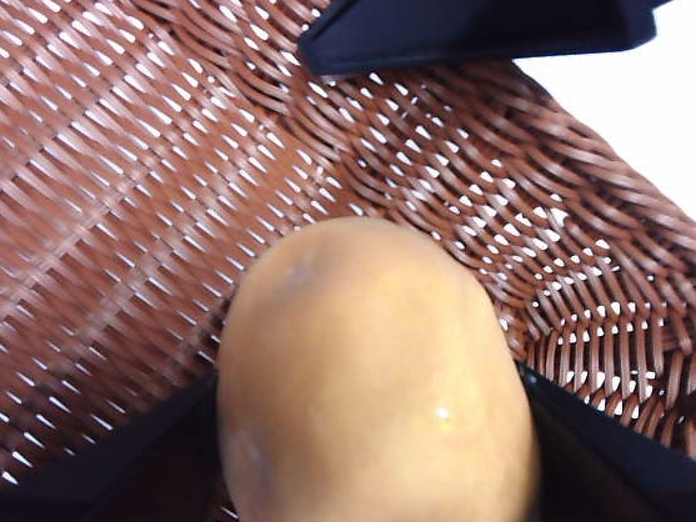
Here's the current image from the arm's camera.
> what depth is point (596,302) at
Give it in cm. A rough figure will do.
19 cm
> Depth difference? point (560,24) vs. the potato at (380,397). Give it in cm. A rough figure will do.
5 cm
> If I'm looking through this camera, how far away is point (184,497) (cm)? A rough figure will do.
10 cm
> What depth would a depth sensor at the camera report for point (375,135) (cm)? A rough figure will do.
19 cm
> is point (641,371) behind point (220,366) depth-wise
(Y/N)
Y
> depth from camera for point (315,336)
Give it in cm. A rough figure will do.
9 cm
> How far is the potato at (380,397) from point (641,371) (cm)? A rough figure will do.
12 cm
